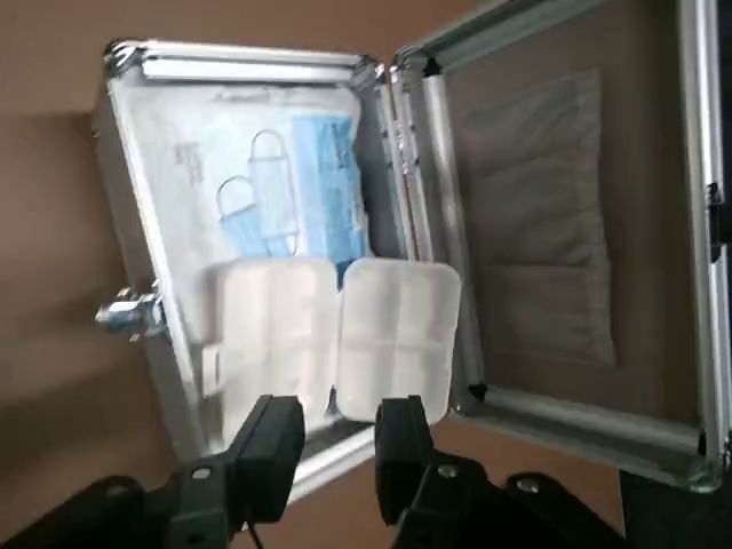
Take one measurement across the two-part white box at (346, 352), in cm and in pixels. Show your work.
Real span ≈ 15.0 cm
Edges: (203, 352), (452, 352)
Span in the image = 452 - 203 = 249 px
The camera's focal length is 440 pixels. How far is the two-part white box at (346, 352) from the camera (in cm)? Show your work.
Depth = focal length * real span / span in the image = 440 * 15.0 / 249 = 26.5 cm
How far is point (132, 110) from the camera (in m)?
0.21
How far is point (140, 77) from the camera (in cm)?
20.6
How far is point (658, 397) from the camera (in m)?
0.23
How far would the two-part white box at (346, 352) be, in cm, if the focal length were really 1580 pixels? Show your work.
Depth = focal length * real span / span in the image = 1580 * 15.0 / 249 = 95.2 cm
